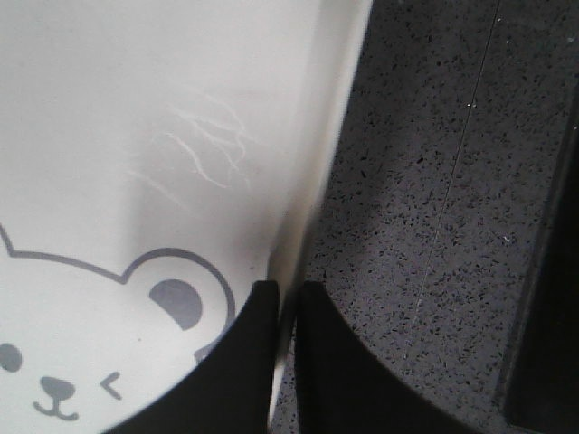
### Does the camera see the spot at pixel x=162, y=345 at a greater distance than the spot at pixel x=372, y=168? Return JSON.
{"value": false}

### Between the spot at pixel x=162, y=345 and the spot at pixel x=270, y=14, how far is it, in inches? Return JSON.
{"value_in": 4}

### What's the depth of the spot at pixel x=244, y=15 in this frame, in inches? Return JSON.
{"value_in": 5}

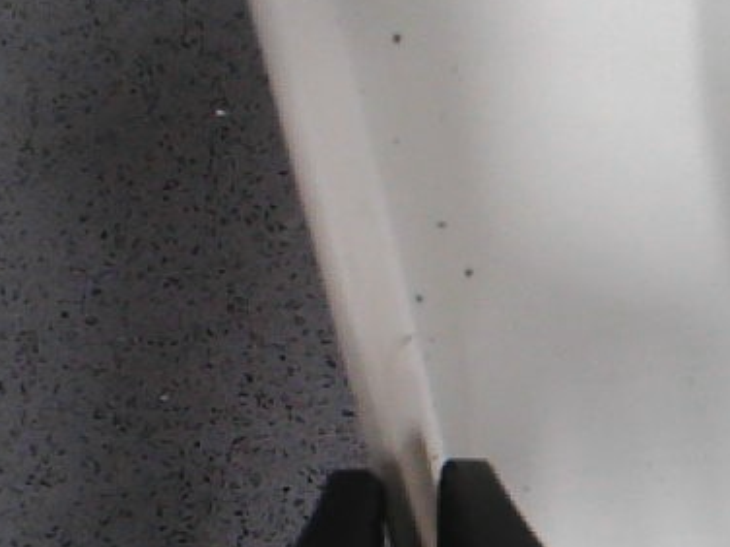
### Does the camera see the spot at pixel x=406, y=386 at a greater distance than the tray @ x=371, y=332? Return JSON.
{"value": false}

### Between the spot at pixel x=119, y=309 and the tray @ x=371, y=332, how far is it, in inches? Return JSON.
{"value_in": 5}

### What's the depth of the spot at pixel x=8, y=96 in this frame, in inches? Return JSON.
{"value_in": 11}

